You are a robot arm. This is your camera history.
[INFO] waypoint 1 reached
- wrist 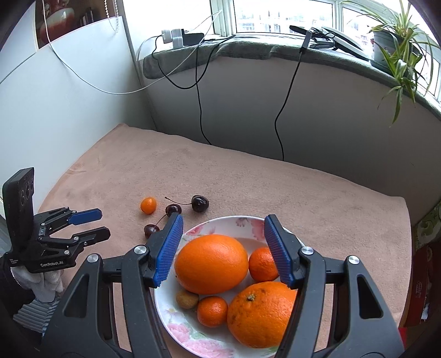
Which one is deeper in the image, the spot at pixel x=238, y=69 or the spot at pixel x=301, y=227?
the spot at pixel x=238, y=69
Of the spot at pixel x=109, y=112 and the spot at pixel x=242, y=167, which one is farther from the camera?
the spot at pixel x=109, y=112
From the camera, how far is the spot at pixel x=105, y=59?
approximately 0.351m
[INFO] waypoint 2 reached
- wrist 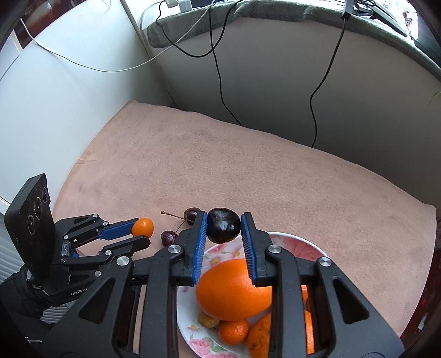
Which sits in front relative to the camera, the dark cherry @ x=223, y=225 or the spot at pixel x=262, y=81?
the dark cherry @ x=223, y=225
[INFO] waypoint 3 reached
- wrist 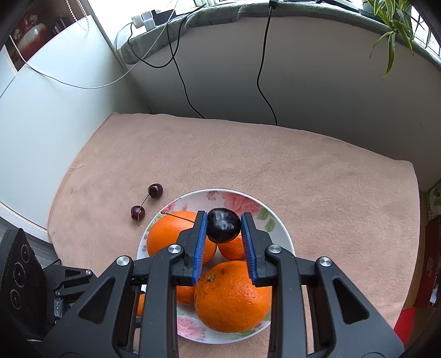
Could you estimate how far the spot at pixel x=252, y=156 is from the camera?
approximately 0.247m
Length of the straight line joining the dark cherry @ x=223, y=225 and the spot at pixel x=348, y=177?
approximately 0.191m
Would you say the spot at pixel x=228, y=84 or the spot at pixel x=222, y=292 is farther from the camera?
the spot at pixel x=228, y=84
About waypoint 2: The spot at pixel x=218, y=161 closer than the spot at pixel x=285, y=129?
yes
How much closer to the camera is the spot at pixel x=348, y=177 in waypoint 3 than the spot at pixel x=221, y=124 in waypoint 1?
0.283m
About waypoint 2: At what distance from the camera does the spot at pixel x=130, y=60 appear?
approximately 0.379m
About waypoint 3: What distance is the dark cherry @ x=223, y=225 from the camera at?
approximately 0.119m
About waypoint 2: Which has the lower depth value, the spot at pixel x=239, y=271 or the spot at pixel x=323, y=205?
the spot at pixel x=239, y=271
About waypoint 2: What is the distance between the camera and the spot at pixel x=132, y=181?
approximately 0.282m
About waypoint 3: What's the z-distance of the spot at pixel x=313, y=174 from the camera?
approximately 0.208m
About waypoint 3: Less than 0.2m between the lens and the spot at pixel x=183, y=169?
no
